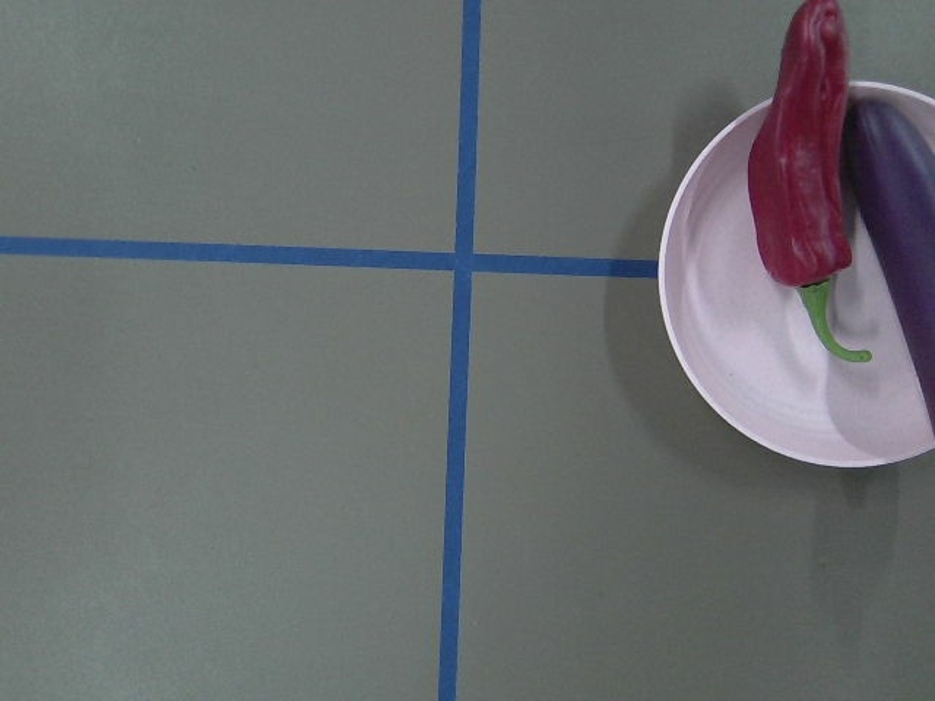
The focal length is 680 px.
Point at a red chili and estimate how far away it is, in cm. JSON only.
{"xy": [794, 167], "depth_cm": 32.3}
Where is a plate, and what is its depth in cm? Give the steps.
Position in the image: (748, 349)
Edge pixels: (719, 135), (829, 464)
Size in pixels = √((829 - 719)² + (464 - 135)²) = 347 px
True size ≈ 17.9 cm
Distance from the camera = focal length × true size / size in pixels = 680 × 17.9 / 347 = 35.1 cm
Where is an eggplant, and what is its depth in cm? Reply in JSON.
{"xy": [887, 154], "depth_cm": 33.7}
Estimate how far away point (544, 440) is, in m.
0.380
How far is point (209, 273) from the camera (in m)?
0.380
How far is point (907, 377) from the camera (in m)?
0.367
